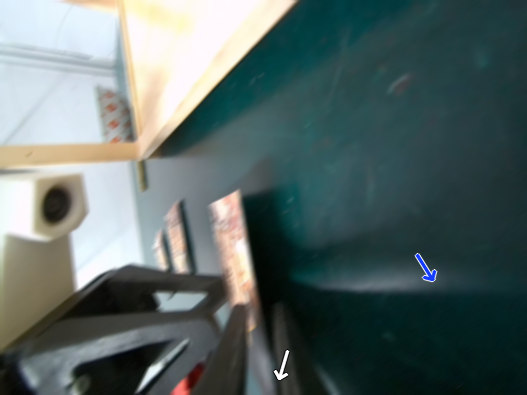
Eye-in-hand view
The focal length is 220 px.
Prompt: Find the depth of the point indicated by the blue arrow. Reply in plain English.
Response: Looks like 5.4 cm.

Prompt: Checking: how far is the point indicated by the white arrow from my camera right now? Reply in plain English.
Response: Roughly 6.3 cm from the viewpoint.

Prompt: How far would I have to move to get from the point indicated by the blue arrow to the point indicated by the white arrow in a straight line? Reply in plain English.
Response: About 4.7 cm.

